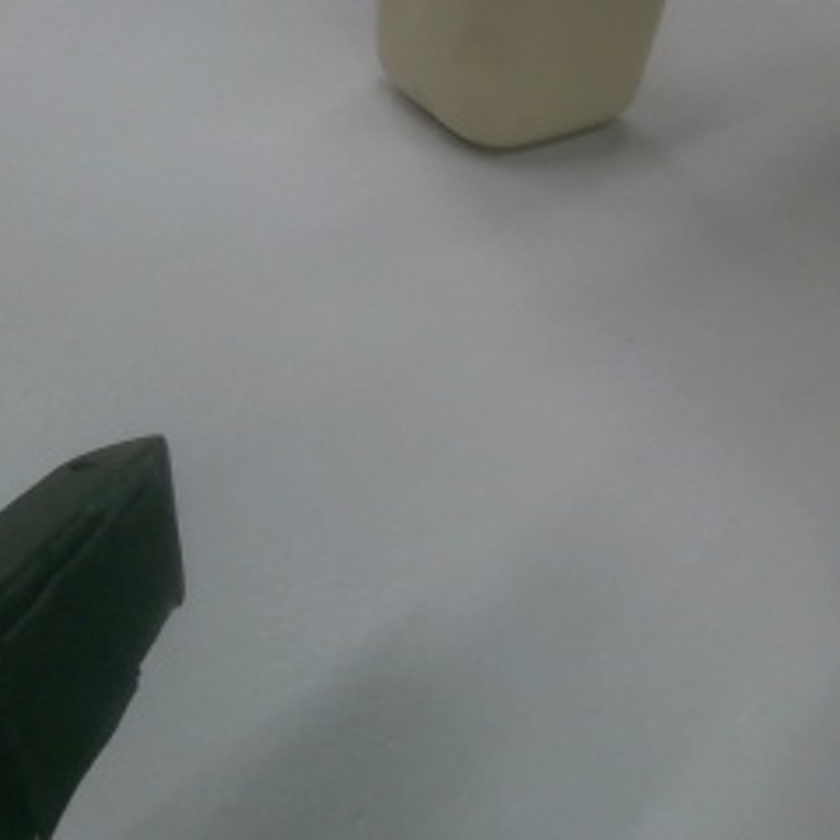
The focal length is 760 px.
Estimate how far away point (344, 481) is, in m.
0.171
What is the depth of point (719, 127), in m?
0.298
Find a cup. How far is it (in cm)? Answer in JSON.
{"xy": [516, 64], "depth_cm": 23.6}
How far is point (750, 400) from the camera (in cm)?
20.0
